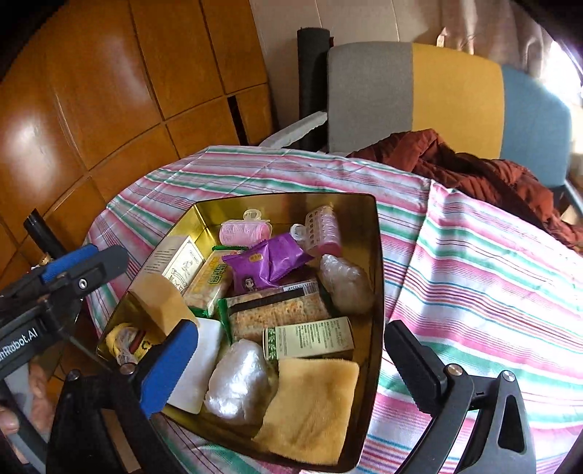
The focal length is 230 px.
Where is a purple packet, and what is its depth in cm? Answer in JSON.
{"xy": [258, 269], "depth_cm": 22.9}
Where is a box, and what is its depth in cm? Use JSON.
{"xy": [328, 338], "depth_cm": 16.7}
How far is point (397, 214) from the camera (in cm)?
29.5
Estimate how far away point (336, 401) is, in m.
0.111
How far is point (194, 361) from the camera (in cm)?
17.6
